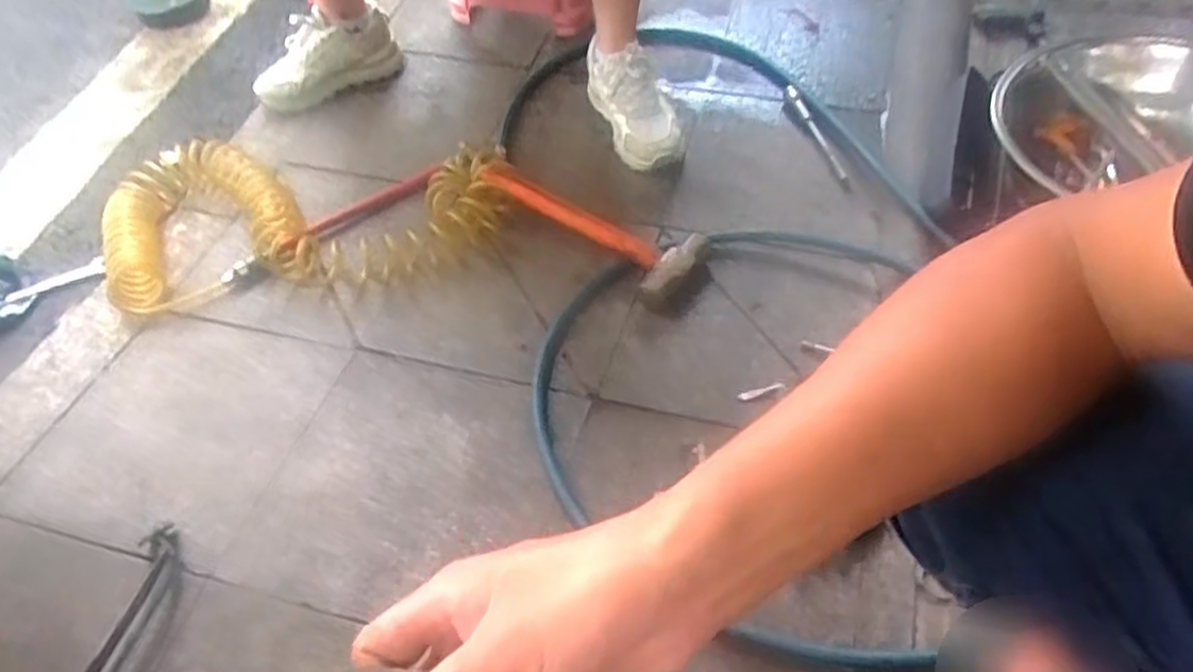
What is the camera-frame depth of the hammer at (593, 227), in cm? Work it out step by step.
Opposite edges: (482, 177), (705, 258)
Real size across the line of sight ~ 32.1 cm
Size in pixels = sqrt((705 - 482)**2 + (258 - 177)**2) = 237 px
Focal length ~ 780 px
Depth = focal length * real size / size in pixels = 780 * 32.1 / 237 = 105.6 cm
